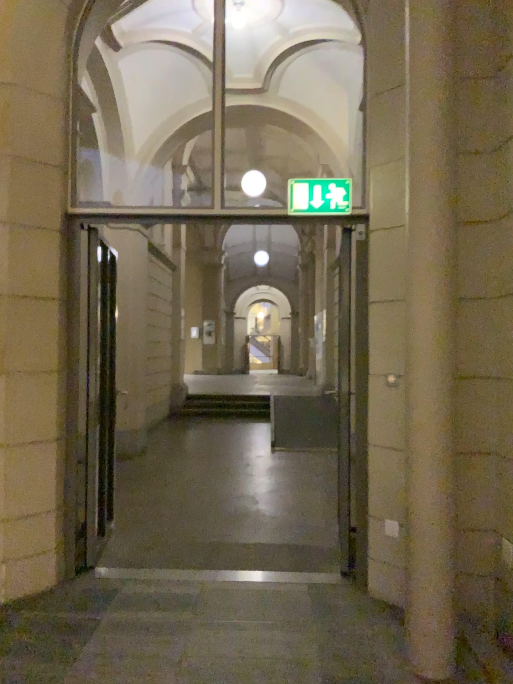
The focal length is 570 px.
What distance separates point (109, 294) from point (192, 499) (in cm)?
195

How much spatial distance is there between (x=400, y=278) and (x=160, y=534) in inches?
94.8

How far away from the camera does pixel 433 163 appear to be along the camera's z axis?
7.89 feet

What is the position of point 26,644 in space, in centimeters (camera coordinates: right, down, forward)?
(-101, 137, 253)

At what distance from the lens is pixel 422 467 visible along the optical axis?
240 cm

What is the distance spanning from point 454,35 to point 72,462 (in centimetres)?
297

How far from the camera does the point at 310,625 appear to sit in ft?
9.06

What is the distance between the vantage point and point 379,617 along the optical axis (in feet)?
9.36

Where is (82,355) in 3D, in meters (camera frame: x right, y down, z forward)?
(-1.07, 0.13, 3.55)

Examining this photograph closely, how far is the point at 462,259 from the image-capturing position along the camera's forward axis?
2992 millimetres

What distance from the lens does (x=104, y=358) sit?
390cm

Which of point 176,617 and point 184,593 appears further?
point 184,593

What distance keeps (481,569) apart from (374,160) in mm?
2318

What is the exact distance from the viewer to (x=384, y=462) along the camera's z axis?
3158 millimetres

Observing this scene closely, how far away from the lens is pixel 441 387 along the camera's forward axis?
2.36m

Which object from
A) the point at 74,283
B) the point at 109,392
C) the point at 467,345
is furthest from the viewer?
the point at 109,392

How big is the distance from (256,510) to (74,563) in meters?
1.61

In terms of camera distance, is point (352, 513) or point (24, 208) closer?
point (24, 208)

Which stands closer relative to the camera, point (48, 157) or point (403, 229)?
point (403, 229)

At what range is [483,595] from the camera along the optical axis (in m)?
2.95

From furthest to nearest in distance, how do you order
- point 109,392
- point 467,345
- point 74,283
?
point 109,392
point 74,283
point 467,345

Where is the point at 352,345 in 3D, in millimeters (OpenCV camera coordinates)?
(588, 61, 3447)

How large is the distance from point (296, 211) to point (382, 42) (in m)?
1.07
